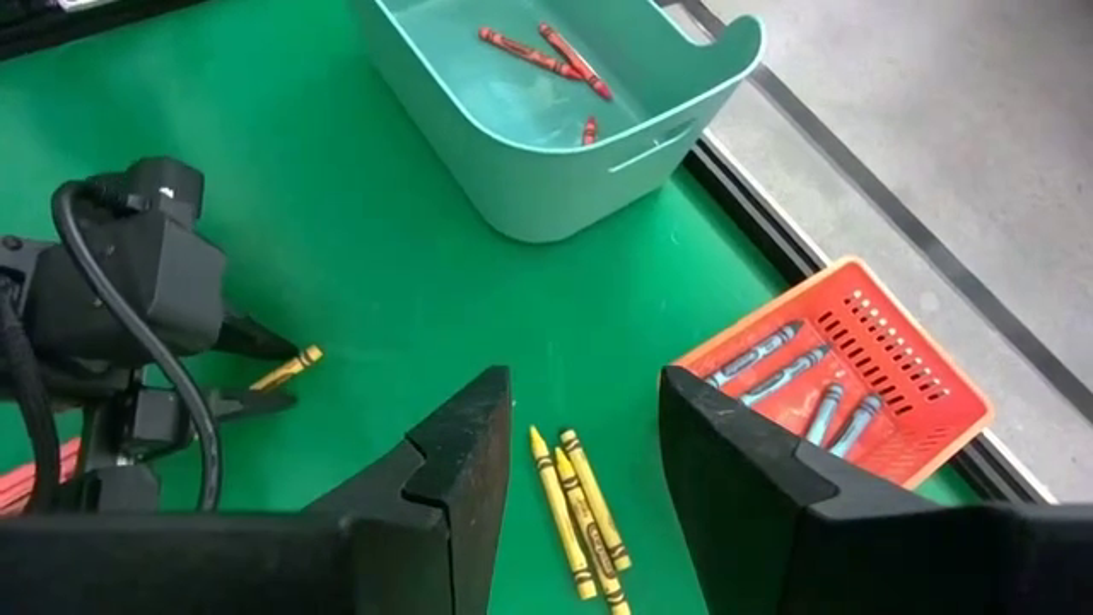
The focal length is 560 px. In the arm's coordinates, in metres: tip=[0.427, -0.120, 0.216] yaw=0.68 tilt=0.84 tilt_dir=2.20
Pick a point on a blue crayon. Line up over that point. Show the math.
Blue crayon: at (776, 340)
Going straight down, the gripper lands at: (541, 521)
Gap right in the image: about 0.147 m
Gap up in the image: about 0.107 m
Image right, in the arm's axes = (cos(yaw), sin(yaw)) = (cos(0.68), sin(0.68)) = (0.778, 0.629)
Image up, in the arm's axes = (-sin(yaw), cos(yaw)) = (-0.629, 0.778)
Move = gap right * image right + gap up * image up = 0.147 * (0.778, 0.629) + 0.107 * (-0.629, 0.778) = (0.047, 0.176) m
New position = tip + move = (0.427, -0.120) + (0.047, 0.176) = (0.474, 0.056) m
Length of the move = sqrt(0.047^2 + 0.176^2) = 0.182 m
Lined up before moving (within 0.02 m)? 0.182 >= 0.02, so no
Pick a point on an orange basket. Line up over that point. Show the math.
Orange basket: at (885, 359)
Going straight down, the gripper lands at: (541, 521)
Gap right in the image: about 0.204 m
Gap up in the image: about 0.088 m
Image right, in the arm's axes = (cos(yaw), sin(yaw)) = (cos(0.68), sin(0.68)) = (0.778, 0.629)
Image up, in the arm's axes = (-sin(yaw), cos(yaw)) = (-0.629, 0.778)
Move = gap right * image right + gap up * image up = 0.204 * (0.778, 0.629) + 0.088 * (-0.629, 0.778) = (0.103, 0.197) m
New position = tip + move = (0.427, -0.120) + (0.103, 0.197) = (0.530, 0.077) m
Length of the move = sqrt(0.103^2 + 0.197^2) = 0.222 m
Lined up before moving (within 0.02 m)? 0.222 >= 0.02, so no
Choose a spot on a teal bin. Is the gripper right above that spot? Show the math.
Teal bin: at (499, 111)
Going straight down, the gripper lands at: (541, 521)
Gap right in the image: about -0.034 m
Gap up in the image: about 0.286 m
Image right, in the arm's axes = (cos(yaw), sin(yaw)) = (cos(0.68), sin(0.68)) = (0.778, 0.629)
Image up, in the arm's axes = (-sin(yaw), cos(yaw)) = (-0.629, 0.778)
Move = gap right * image right + gap up * image up = -0.034 * (0.778, 0.629) + 0.286 * (-0.629, 0.778) = (-0.206, 0.201) m
New position = tip + move = (0.427, -0.120) + (-0.206, 0.201) = (0.221, 0.081) m
Length of the move = sqrt((-0.206)^2 + 0.201^2) = 0.288 m
Lined up (within 0.02 m)? 0.288 >= 0.02, so no
